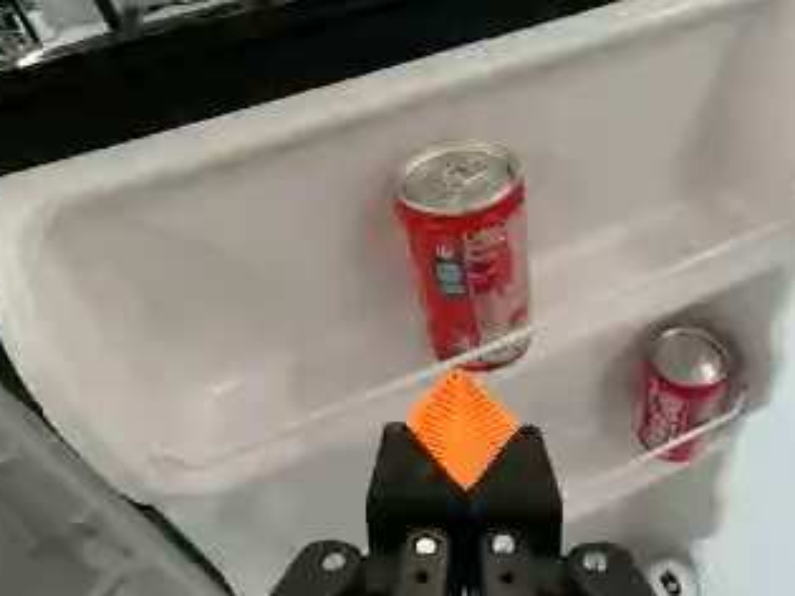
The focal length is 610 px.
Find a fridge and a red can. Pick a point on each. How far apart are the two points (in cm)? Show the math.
Fridge: pixel (29, 349), depth ≈ 21.6 cm
Red can: pixel (460, 193), depth ≈ 23.6 cm
Gap in the image plane ≈ 16.5 cm
Depth gap = 23.6 - 21.6 = 2.0 cm
Total distance = √(gap in the image plane² + depth gap²) = √(16.5² + 2.0²) = 16.6 cm
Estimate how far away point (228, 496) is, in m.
0.270
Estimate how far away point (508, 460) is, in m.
0.151
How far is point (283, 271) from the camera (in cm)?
26.4
